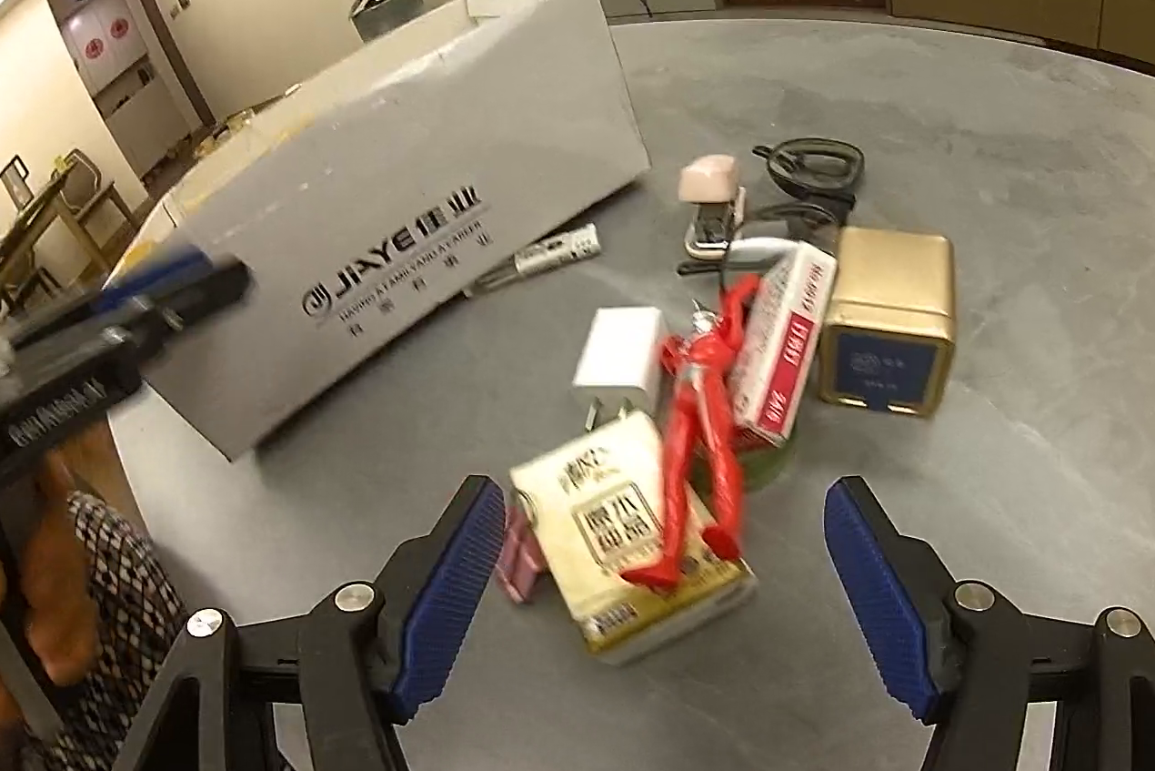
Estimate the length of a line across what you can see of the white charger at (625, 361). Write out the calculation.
Actual size ≈ 3.3 cm
Edges: (581, 356), (660, 366)
Apparent size = sqrt((660 - 581)^2 + (366 - 356)^2) = 80 px
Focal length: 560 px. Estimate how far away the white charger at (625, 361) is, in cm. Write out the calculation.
Depth = focal length * actual size / apparent size = 560 * 3.3 / 80 = 23.1 cm
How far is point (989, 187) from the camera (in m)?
0.27
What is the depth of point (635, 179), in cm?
34.4
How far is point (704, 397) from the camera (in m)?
0.17
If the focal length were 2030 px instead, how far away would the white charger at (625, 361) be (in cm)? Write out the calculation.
Depth = focal length * actual size / apparent size = 2030 * 3.3 / 80 = 83.7 cm
